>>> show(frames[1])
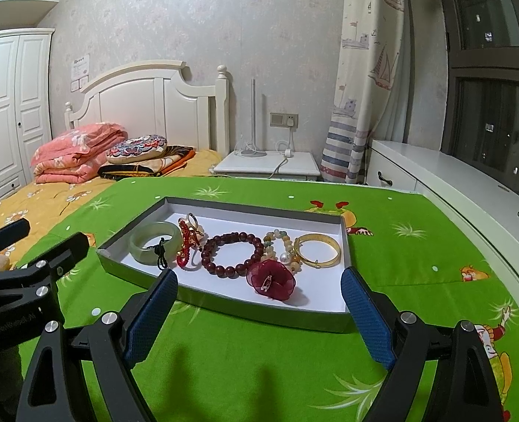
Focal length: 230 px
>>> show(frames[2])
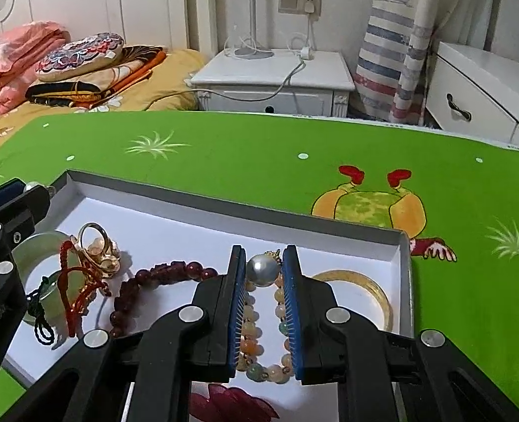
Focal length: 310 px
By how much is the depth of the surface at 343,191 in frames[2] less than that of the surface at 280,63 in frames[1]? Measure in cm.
91.2 cm.
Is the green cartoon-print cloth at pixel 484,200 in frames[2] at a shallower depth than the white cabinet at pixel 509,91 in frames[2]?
Yep.
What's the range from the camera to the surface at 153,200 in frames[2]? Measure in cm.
23.5 cm.
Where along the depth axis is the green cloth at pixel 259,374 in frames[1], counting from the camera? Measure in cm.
15.0 cm.
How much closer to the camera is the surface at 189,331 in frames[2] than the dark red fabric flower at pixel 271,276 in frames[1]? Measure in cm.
13.7 cm.
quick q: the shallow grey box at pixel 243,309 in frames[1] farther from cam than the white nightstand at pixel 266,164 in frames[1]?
Nope.
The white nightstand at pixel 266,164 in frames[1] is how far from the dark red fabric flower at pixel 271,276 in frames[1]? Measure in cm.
99.0 cm.
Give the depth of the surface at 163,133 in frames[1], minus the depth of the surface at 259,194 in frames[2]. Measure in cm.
115.4 cm.
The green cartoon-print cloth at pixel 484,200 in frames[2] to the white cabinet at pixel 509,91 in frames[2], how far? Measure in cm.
28.4 cm.
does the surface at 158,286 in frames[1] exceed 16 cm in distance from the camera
Nope.
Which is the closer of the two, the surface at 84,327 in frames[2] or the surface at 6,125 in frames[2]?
The surface at 84,327 in frames[2].
